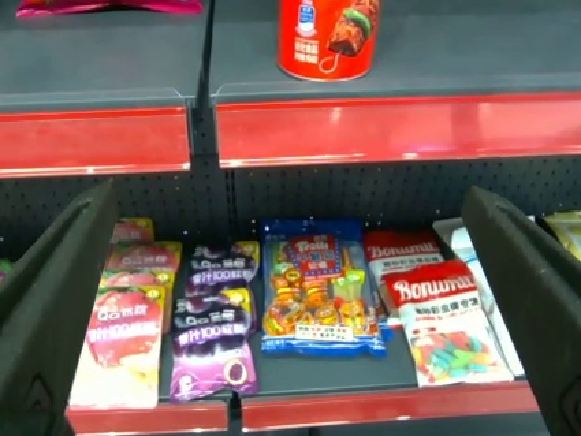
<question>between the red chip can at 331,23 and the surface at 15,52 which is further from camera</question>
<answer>The surface at 15,52.</answer>
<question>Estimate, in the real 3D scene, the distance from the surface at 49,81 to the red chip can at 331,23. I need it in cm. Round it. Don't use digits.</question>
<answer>Nineteen centimetres.</answer>
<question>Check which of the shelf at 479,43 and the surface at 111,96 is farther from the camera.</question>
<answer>The shelf at 479,43.</answer>
